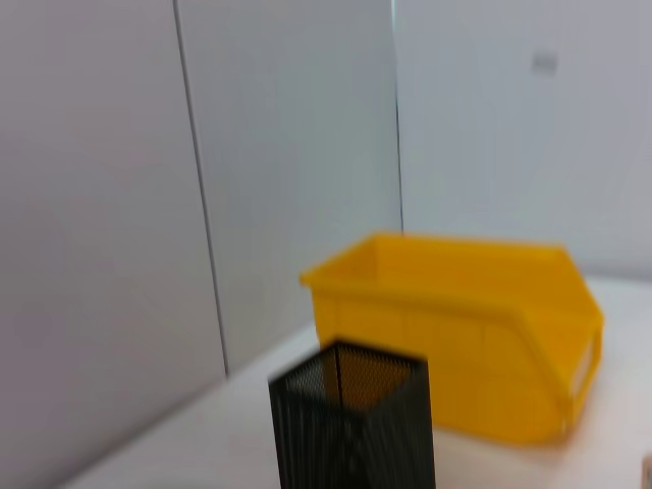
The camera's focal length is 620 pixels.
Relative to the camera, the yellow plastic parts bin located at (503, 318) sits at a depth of 17.0 in.
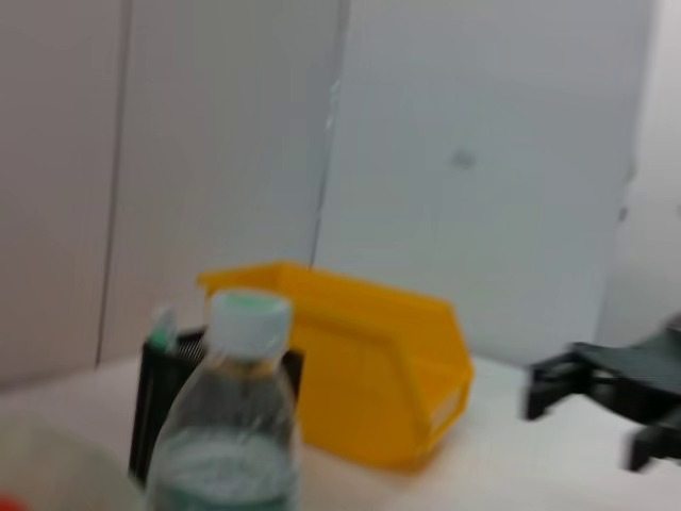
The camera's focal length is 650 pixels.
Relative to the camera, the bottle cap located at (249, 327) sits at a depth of 9.3 in.
